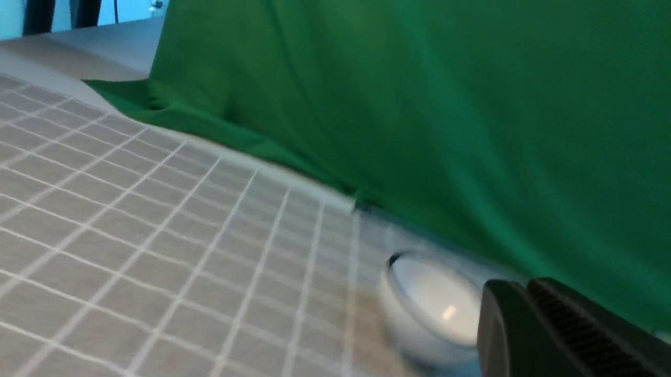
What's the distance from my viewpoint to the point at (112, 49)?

Roughly 770 mm.

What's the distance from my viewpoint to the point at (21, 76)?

Roughly 540 mm.

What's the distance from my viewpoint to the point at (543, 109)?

Roughly 607 mm.

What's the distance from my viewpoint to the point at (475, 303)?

Roughly 456 mm.

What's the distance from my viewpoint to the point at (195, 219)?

Roughly 446 mm.

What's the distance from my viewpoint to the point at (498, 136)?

Roughly 627 mm.

